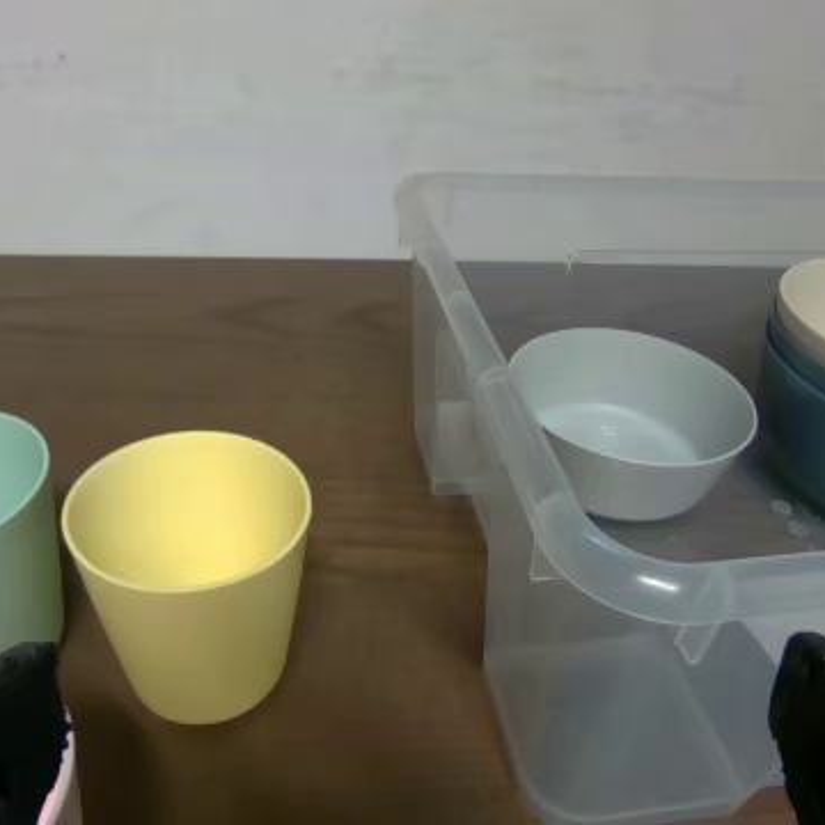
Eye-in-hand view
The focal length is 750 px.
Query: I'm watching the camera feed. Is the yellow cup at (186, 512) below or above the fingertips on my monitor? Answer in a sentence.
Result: The yellow cup at (186, 512) appears above the fingertips in the picture.
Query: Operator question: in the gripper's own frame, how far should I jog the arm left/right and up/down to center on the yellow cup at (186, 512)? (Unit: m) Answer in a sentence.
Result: Shift 0.079 metres left and 0.081 metres down.
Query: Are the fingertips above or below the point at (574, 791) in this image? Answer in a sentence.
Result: In the image, the fingertips are above the point at (574, 791).
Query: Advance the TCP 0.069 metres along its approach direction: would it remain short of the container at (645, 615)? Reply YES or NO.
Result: NO
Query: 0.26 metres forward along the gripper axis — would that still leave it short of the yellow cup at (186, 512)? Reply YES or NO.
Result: NO
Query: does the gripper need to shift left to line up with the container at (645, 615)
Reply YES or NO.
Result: NO
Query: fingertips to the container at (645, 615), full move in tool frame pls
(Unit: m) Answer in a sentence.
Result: It's 0.050 metres right, 0.032 metres down and 0.048 metres forward in the gripper's frame.
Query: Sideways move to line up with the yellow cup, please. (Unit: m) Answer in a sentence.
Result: That's 0.079 metres left.
